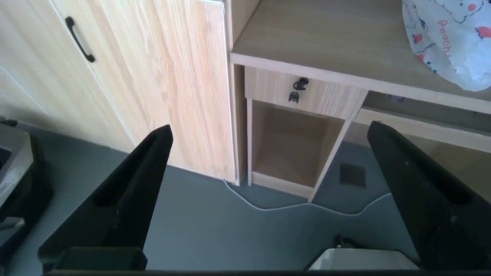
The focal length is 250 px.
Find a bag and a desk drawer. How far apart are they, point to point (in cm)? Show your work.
Bag: pixel (447, 23), depth ~ 50.9 cm
Desk drawer: pixel (333, 100), depth ~ 63.7 cm
Gap across the image ~ 22.9 cm
Depth gap = 63.7 - 50.9 = 12.8 cm
Total distance = sqrt(gap across the image**2 + depth gap**2) = sqrt(22.9**2 + 12.8**2) = 26.2 cm
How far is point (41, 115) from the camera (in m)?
1.133
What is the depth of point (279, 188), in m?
1.113
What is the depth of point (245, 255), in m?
0.985
